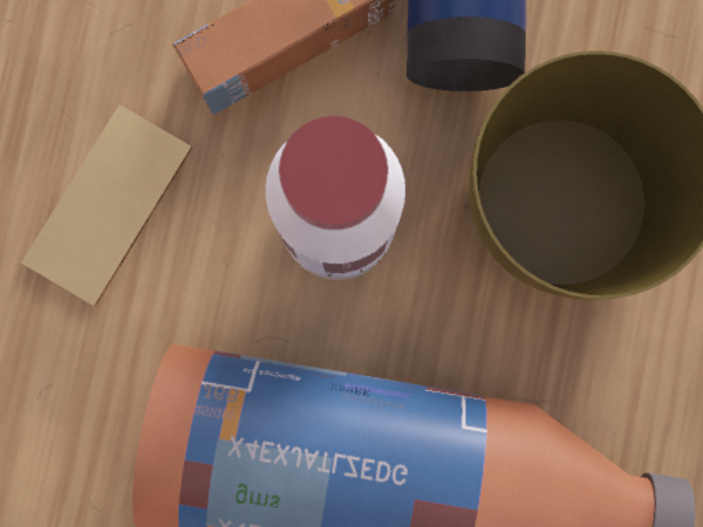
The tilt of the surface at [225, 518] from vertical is 50°.
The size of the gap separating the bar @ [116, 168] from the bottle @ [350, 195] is 4.2 centimetres.
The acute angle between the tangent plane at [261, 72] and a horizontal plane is 89°.
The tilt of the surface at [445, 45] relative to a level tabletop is 25°.
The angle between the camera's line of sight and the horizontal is 85°.
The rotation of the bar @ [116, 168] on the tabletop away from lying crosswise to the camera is 60°.
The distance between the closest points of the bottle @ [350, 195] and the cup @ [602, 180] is 2.3 centimetres.
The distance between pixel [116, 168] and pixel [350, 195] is 14.4 centimetres.
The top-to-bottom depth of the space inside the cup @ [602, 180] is 6.0 centimetres.
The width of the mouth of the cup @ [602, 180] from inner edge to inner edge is 7.9 centimetres.
